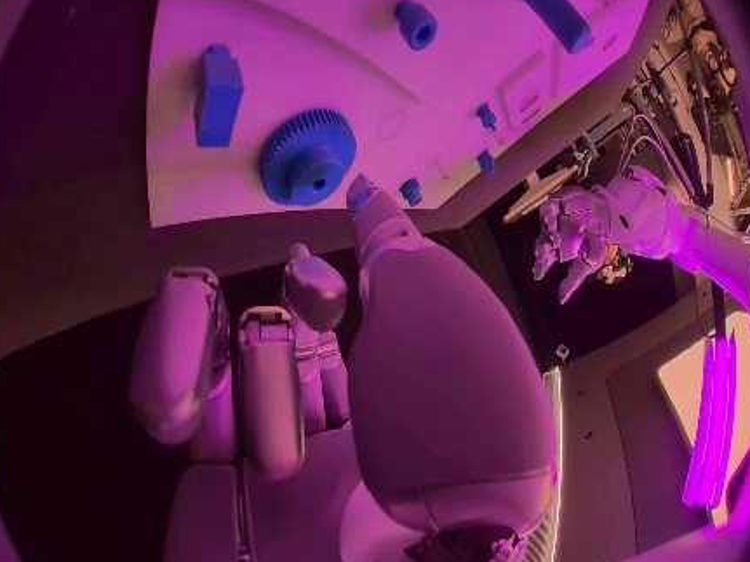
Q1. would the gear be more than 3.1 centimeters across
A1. yep

